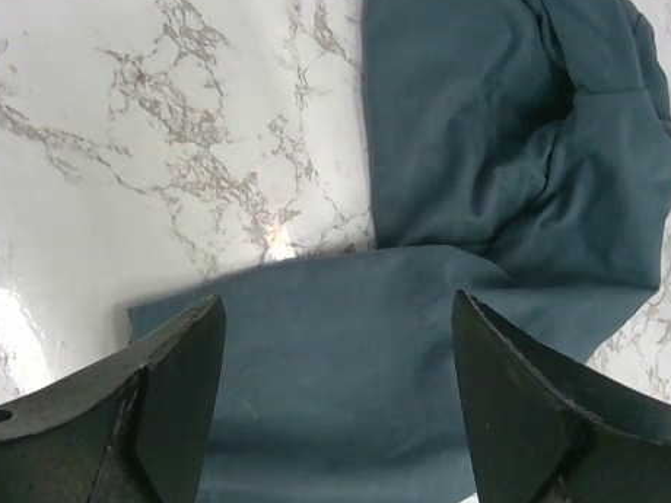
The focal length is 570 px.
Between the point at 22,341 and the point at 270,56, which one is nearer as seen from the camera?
the point at 22,341

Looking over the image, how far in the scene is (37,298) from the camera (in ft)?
0.946

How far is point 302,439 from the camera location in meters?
0.321

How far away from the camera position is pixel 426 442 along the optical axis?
1.116ft

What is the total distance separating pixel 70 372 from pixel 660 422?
0.954 ft

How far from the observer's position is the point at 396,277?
0.335m

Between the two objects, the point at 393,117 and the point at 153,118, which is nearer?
the point at 153,118

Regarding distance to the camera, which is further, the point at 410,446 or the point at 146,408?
the point at 410,446

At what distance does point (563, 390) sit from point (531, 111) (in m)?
0.319

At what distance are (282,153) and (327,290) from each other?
0.084 m

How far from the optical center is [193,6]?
1.011 ft

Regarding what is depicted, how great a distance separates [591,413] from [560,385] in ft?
0.039

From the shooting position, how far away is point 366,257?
12.96 inches

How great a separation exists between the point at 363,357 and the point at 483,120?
16.2 cm

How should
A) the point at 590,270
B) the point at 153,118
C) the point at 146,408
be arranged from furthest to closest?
the point at 590,270 > the point at 153,118 > the point at 146,408

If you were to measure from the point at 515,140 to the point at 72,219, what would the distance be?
265 millimetres

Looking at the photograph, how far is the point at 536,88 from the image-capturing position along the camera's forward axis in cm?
36.7

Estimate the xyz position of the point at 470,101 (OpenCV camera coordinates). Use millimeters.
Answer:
(82, -92, 345)

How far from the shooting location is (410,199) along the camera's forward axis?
0.349m

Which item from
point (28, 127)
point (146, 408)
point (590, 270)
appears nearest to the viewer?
point (146, 408)

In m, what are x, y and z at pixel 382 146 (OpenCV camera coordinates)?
(0.029, -0.063, 0.343)

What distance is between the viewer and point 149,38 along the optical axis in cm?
30.0

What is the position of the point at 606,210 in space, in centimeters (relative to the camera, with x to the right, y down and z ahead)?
(16.8, -2.5, 35.0)
